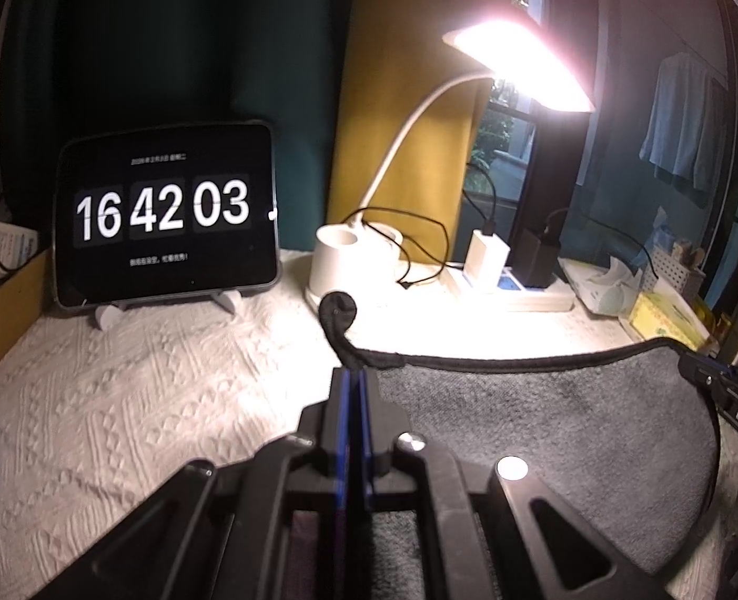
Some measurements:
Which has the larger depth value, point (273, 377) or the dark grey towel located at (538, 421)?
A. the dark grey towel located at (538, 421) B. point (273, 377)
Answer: B. point (273, 377)
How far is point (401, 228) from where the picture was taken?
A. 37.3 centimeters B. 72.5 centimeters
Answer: A. 37.3 centimeters
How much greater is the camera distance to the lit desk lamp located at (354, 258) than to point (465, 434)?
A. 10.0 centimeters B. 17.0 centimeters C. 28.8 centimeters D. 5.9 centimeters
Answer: B. 17.0 centimeters
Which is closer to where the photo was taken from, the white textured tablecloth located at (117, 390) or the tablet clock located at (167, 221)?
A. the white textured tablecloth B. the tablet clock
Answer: A. the white textured tablecloth
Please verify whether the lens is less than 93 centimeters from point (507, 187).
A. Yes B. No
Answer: B. No
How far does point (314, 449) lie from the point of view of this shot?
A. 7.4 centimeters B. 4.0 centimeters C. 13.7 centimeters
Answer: A. 7.4 centimeters
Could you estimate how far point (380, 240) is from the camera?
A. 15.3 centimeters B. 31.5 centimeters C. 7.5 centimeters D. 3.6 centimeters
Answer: B. 31.5 centimeters
